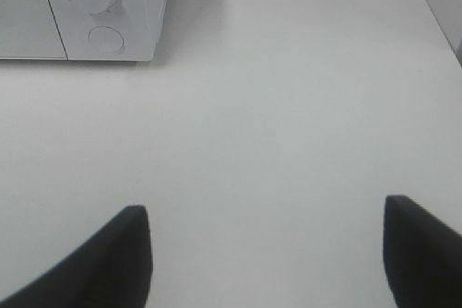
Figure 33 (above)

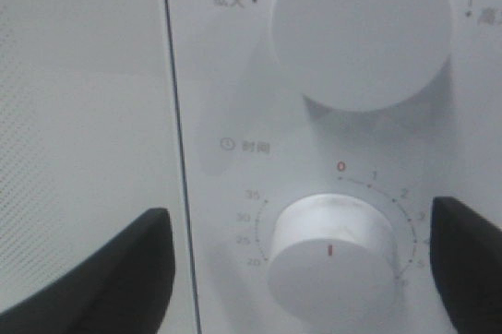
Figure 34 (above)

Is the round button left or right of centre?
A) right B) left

A

